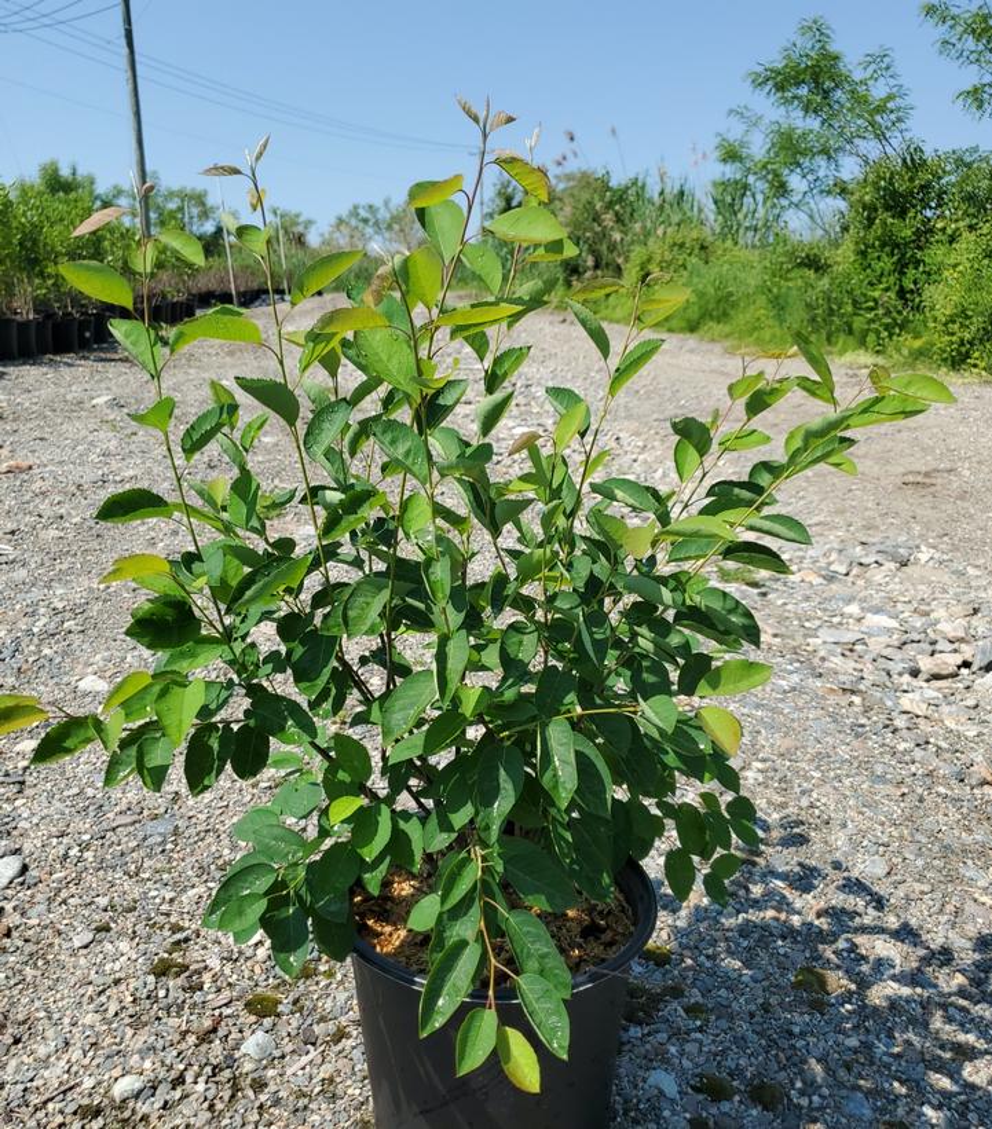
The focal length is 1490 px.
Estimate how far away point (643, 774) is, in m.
1.327
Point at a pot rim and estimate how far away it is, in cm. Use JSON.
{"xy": [586, 979], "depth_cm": 137.3}
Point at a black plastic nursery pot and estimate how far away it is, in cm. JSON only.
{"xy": [487, 1089], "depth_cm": 142.1}
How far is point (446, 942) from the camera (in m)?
1.215
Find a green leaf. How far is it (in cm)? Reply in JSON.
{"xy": [497, 788], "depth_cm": 122.8}
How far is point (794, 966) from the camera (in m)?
1.873
